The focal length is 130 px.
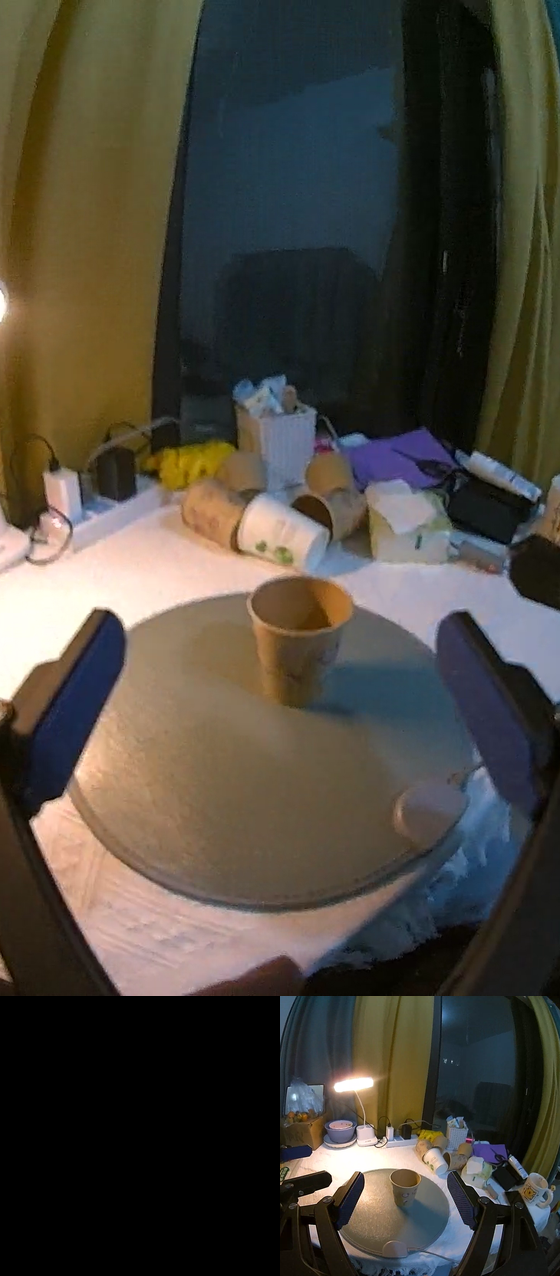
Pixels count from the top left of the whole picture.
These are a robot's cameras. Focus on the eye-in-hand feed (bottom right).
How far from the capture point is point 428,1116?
0.727 meters

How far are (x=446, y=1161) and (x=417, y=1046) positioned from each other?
1.654 ft

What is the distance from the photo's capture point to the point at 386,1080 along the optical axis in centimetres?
58.6

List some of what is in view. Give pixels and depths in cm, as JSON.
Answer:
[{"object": "lit desk lamp", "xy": [364, 1138], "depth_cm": 62.3}, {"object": "white basket", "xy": [456, 1136], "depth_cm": 64.0}]

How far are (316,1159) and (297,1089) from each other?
14.87 inches

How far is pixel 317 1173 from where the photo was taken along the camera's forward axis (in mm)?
94

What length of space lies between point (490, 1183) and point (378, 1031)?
77.3 cm

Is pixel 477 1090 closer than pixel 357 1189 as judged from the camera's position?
No

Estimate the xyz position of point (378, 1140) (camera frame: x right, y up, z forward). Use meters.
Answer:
(-0.213, -0.023, 0.669)

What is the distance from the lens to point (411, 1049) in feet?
1.666

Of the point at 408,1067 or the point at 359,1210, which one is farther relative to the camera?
the point at 408,1067

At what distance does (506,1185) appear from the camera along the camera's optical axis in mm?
396

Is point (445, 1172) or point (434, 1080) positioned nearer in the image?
point (445, 1172)

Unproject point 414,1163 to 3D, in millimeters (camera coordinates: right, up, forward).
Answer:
(-22, -110, 523)

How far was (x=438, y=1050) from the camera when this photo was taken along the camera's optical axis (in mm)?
608

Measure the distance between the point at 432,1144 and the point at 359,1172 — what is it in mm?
491

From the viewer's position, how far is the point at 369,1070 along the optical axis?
508 mm

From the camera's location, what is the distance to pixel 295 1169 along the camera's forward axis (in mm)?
317
